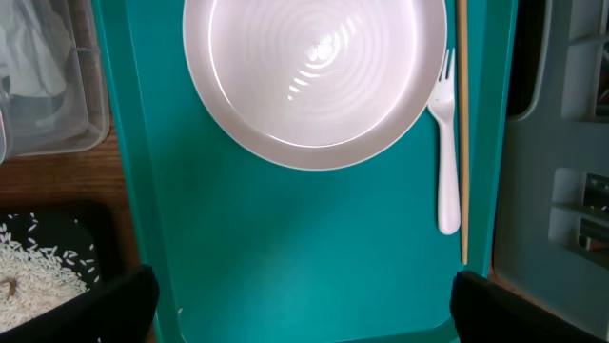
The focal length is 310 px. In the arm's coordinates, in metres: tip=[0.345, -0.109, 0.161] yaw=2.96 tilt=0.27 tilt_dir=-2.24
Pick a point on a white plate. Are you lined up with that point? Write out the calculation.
White plate: pixel (316, 70)
Going straight down, the gripper lands at: (279, 169)
Offset right in the picture: about 0.028 m
Offset up in the picture: about 0.077 m
Picture right, in the arm's axes = (cos(yaw), sin(yaw)) = (cos(2.96), sin(2.96)) = (-0.984, 0.181)
Picture up, in the arm's axes = (-sin(yaw), cos(yaw)) = (-0.181, -0.984)
Move = offset right * picture right + offset up * picture up = 0.028 * (-0.984, 0.181) + 0.077 * (-0.181, -0.984) = (-0.041, -0.071) m
Target = tip + move = (0.345, -0.109) + (-0.041, -0.071) = (0.304, -0.180) m
Distance to move = sqrt((-0.041)^2 + (-0.071)^2) = 0.082 m
Lined up (within 0.02 m)? 0.082 >= 0.02, so no
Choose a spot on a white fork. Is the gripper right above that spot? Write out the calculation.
White fork: pixel (441, 105)
Going straight down, the gripper lands at: (279, 169)
Offset right in the picture: about 0.132 m
Offset up in the picture: about 0.053 m
Picture right, in the arm's axes = (cos(yaw), sin(yaw)) = (cos(2.96), sin(2.96)) = (-0.984, 0.181)
Picture up, in the arm's axes = (-sin(yaw), cos(yaw)) = (-0.181, -0.984)
Move = offset right * picture right + offset up * picture up = 0.132 * (-0.984, 0.181) + 0.053 * (-0.181, -0.984) = (-0.139, -0.028) m
Target = tip + move = (0.345, -0.109) + (-0.139, -0.028) = (0.206, -0.137) m
Distance to move = sqrt((-0.139)^2 + (-0.028)^2) = 0.142 m
Lined up (within 0.02 m)? 0.142 >= 0.02, so no
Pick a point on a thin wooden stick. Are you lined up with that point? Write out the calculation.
Thin wooden stick: pixel (461, 62)
Going straight down, the gripper lands at: (279, 169)
Offset right in the picture: about 0.147 m
Offset up in the picture: about 0.087 m
Picture right, in the arm's axes = (cos(yaw), sin(yaw)) = (cos(2.96), sin(2.96)) = (-0.984, 0.181)
Picture up, in the arm's axes = (-sin(yaw), cos(yaw)) = (-0.181, -0.984)
Move = offset right * picture right + offset up * picture up = 0.147 * (-0.984, 0.181) + 0.087 * (-0.181, -0.984) = (-0.160, -0.059) m
Target = tip + move = (0.345, -0.109) + (-0.160, -0.059) = (0.185, -0.168) m
Distance to move = sqrt((-0.160)^2 + (-0.059)^2) = 0.171 m
Lined up (within 0.02 m)? 0.171 >= 0.02, so no
